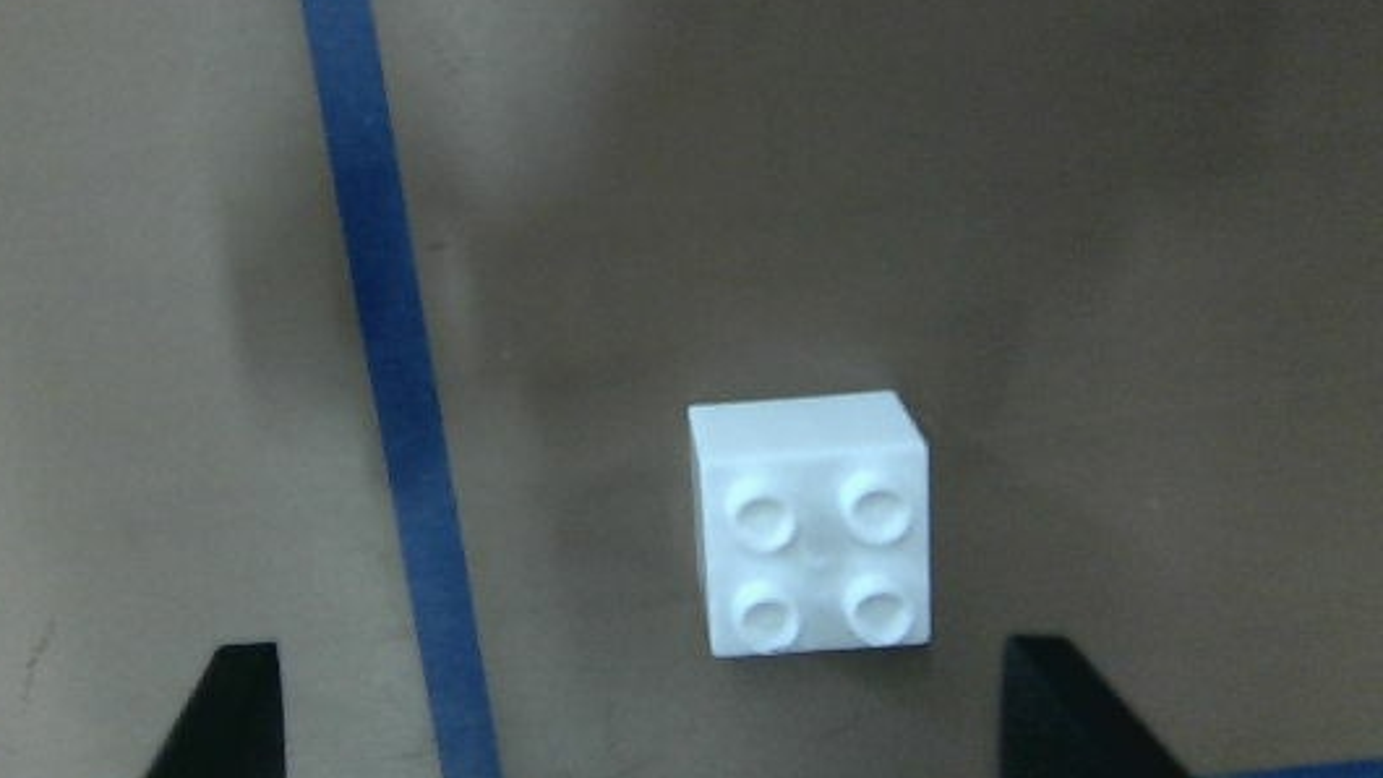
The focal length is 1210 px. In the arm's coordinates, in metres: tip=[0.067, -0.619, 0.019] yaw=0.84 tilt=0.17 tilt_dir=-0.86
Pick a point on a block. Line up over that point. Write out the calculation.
Block: at (810, 520)
Where the gripper would land: (639, 547)
Error right in the image ≈ 0.023 m
Error up in the image ≈ 0.014 m
Image right, in the arm's axes = (cos(yaw), sin(yaw)) = (cos(0.84), sin(0.84)) = (0.667, 0.745)
Image up, in the arm's axes = (-sin(yaw), cos(yaw)) = (-0.745, 0.667)
Move = error right × image right + error up × image up = 0.023 × (0.667, 0.745) + 0.014 × (-0.745, 0.667) = (0.005, 0.026) m
Goal = tip + move = (0.067, -0.619) + (0.005, 0.026) = (0.072, -0.593) m
Length of the move = √(0.005² + 0.026²) = 0.026 m
Lined up before moving (within 0.02 m)? 0.026 ≥ 0.02, so no
